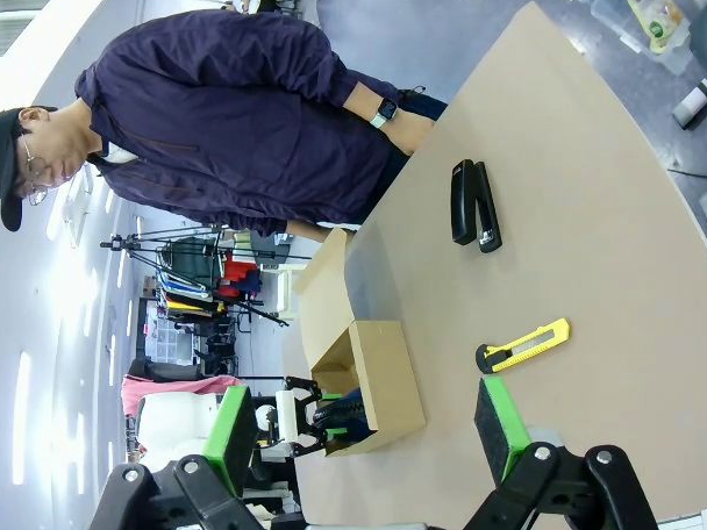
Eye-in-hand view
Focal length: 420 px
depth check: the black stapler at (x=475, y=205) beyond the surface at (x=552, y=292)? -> yes
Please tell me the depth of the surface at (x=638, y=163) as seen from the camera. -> 32.2 cm
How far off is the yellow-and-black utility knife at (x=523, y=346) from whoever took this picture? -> 44.1 cm
